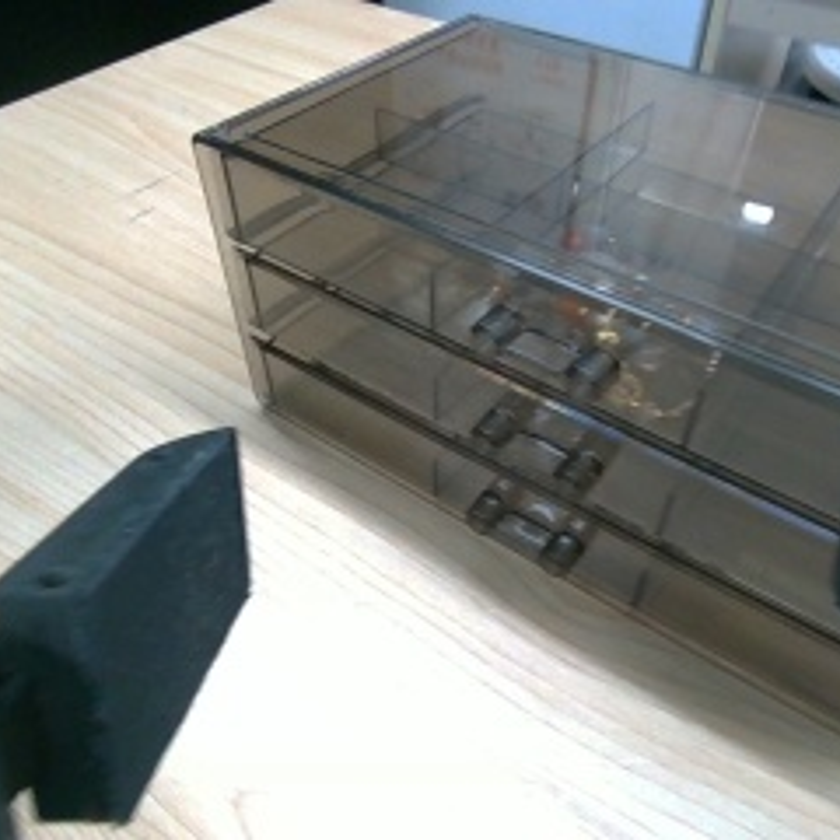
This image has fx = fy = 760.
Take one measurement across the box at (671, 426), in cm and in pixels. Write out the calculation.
Physical span ≈ 17.0 cm
Endpoints: (626, 607), (756, 95)
Span in pixels = √((756 - 626)² + (607 - 95)²) = 528 px
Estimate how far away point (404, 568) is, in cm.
23.5
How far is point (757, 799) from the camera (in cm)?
19.0
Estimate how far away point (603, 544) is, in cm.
21.0
